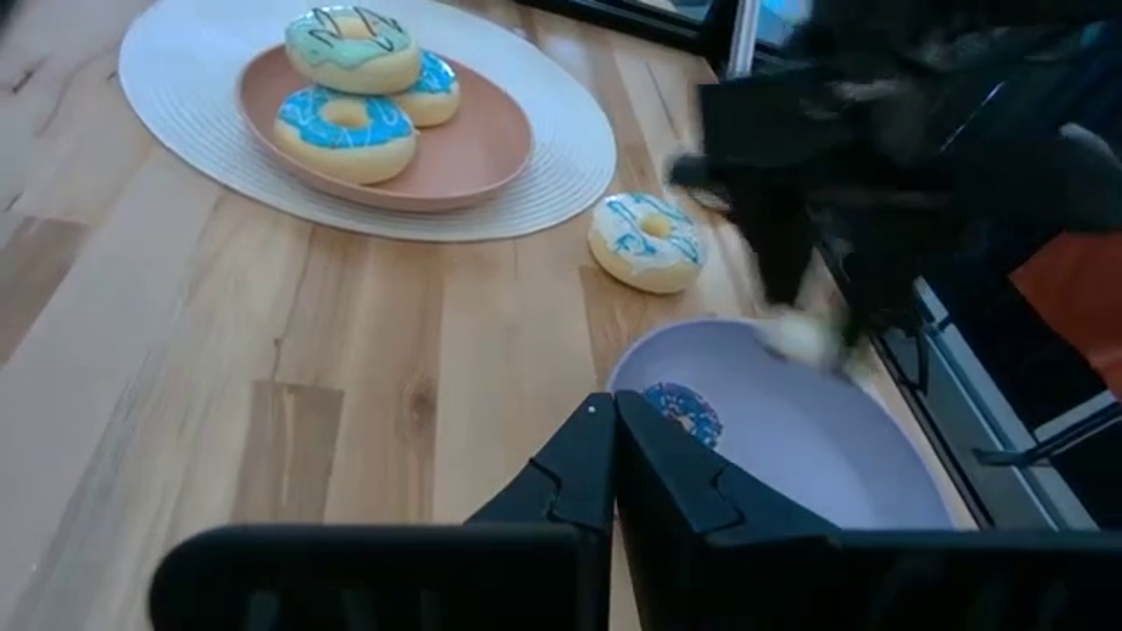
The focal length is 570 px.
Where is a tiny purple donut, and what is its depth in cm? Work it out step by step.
Location: (672, 397)
Endpoints: (654, 386), (720, 432)
Size in the image = sqrt((720 - 654)^2 + (432 - 386)^2) = 80 px
Actual size ≈ 4.1 cm
Distance = focal length * actual size / size in the image = 570 * 4.1 / 80 = 29.2 cm
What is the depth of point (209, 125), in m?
0.36
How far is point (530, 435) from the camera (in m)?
0.28
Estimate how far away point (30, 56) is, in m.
0.35
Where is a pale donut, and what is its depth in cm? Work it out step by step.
Location: (353, 49)
Endpoints: (286, 50), (419, 50)
Size in the image = 419 - 286 = 133 px
Actual size ≈ 8.1 cm
Distance = focal length * actual size / size in the image = 570 * 8.1 / 133 = 34.7 cm
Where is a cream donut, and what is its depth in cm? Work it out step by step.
Location: (644, 242)
Endpoints: (593, 223), (703, 264)
Size in the image = sqrt((703 - 593)^2 + (264 - 223)^2) = 117 px
Actual size ≈ 7.8 cm
Distance = focal length * actual size / size in the image = 570 * 7.8 / 117 = 38.0 cm
